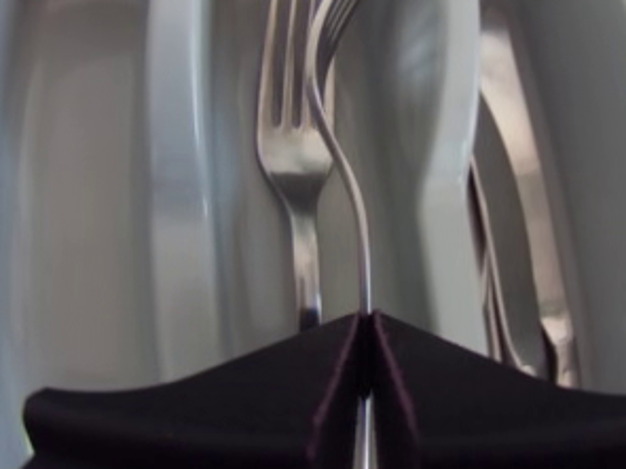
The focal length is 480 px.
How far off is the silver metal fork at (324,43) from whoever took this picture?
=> around 133 mm
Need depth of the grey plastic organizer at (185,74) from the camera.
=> around 93 mm
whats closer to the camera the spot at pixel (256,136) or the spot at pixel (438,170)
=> the spot at pixel (438,170)
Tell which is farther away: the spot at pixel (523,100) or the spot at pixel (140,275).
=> the spot at pixel (523,100)
